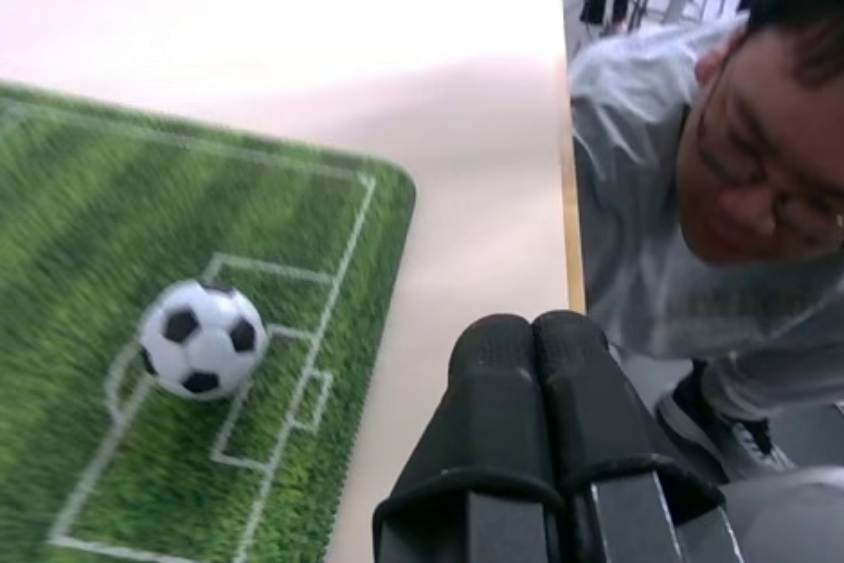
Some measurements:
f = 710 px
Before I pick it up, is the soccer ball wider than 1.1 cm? yep
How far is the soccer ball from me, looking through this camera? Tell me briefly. In this image, the depth of the soccer ball is roughly 13 cm.
